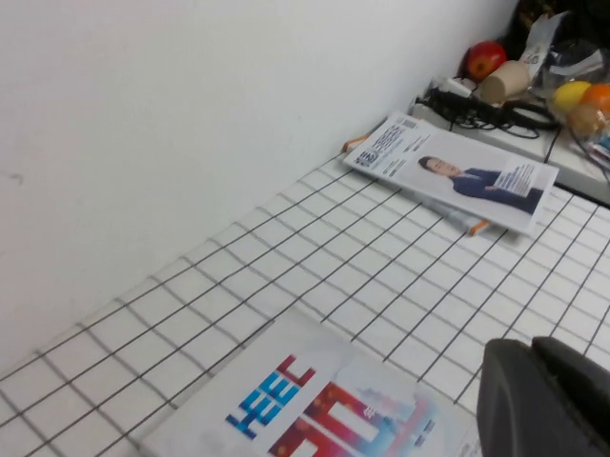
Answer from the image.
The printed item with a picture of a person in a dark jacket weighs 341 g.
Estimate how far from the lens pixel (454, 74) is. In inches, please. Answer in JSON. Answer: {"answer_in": 48.0}
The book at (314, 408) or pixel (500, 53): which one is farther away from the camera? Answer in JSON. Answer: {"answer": "pixel (500, 53)"}
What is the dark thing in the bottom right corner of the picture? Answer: Probably part of the gripper
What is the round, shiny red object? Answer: It looks like an apple
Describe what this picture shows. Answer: A white surface with a black grid holds two printed items, with a plain pale area at the upper left and a cluster of assorted objects at the upper right.
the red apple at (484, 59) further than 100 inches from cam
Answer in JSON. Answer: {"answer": false}
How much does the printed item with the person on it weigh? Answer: 341 g
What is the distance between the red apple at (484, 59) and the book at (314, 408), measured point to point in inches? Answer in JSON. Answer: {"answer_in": 36.0}
